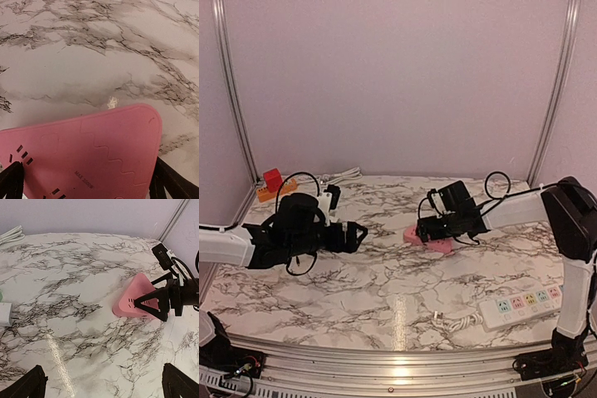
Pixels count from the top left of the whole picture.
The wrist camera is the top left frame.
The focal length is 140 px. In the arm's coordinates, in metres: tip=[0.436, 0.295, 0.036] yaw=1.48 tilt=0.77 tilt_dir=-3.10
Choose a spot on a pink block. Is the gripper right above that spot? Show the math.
Pink block: at (85, 153)
Going straight down, the gripper lands at: (83, 170)
Error right in the picture ≈ 0.004 m
Error up in the picture ≈ 0.014 m
Picture right, in the arm's axes = (cos(yaw), sin(yaw)) = (cos(1.48), sin(1.48)) = (0.091, 0.996)
Picture up, in the arm's axes = (-sin(yaw), cos(yaw)) = (-0.996, 0.091)
Move = error right * picture right + error up * picture up = 0.004 * (0.091, 0.996) + 0.014 * (-0.996, 0.091) = (-0.014, 0.005) m
New position = tip + move = (0.436, 0.295) + (-0.014, 0.005) = (0.422, 0.300) m
Length of the move = sqrt((-0.014)^2 + 0.005^2) = 0.015 m
Lined up (within 0.02 m)? 0.015 < 0.02, so yes
